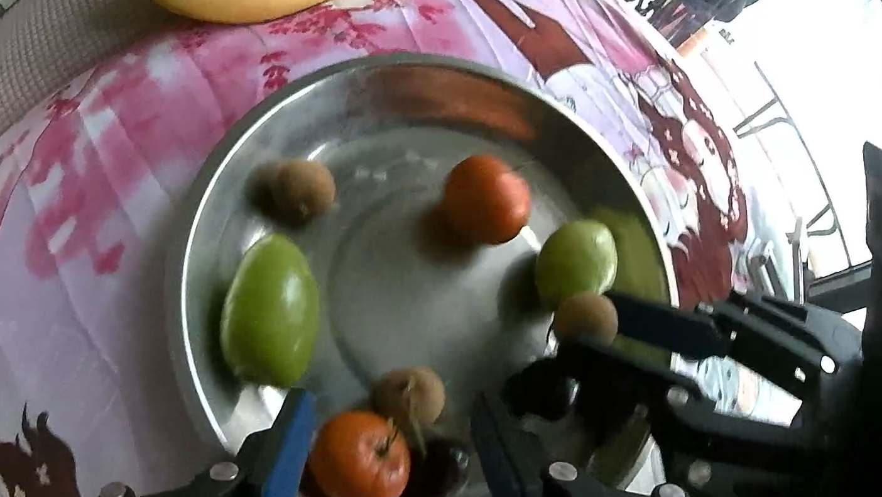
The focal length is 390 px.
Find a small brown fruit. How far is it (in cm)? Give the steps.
Location: (411, 397)
Opposite edges: (386, 373), (435, 423)
Size in pixels = √((435 − 386)² + (423 − 373)²) = 70 px
True size ≈ 2.8 cm
Depth = focal length × true size / size in pixels = 390 × 2.8 / 70 = 15.6 cm
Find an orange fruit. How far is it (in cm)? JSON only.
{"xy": [360, 466], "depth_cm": 12.5}
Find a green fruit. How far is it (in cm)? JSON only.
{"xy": [272, 309], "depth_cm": 12.9}
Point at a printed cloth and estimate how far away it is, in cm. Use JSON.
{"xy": [78, 246], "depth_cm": 13.8}
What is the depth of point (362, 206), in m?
0.177
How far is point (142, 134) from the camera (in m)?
0.155
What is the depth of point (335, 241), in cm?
17.0
